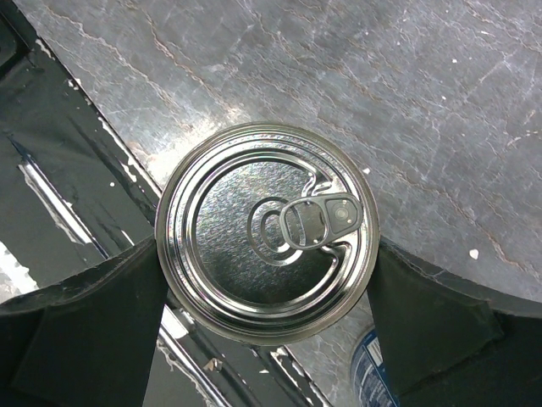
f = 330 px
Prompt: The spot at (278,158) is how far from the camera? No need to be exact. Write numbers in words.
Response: one hundred twenty-seven millimetres

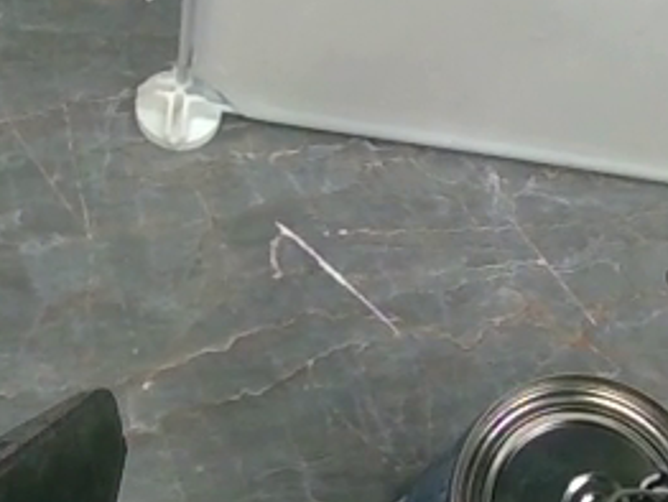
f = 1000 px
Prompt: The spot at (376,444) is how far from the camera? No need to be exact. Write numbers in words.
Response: three hundred eighty-eight millimetres

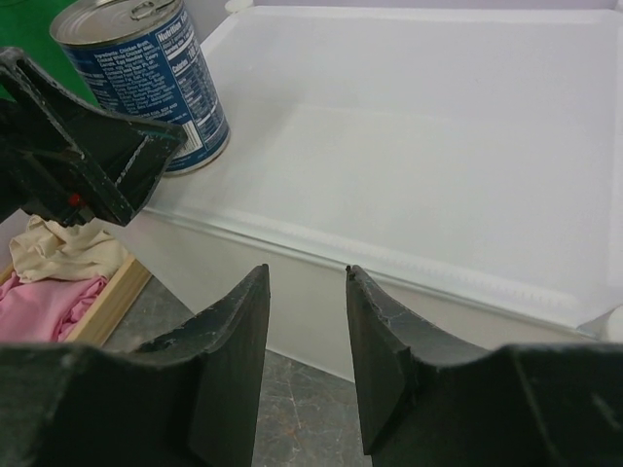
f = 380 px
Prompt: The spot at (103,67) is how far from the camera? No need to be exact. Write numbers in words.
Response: two hundred twenty-nine millimetres

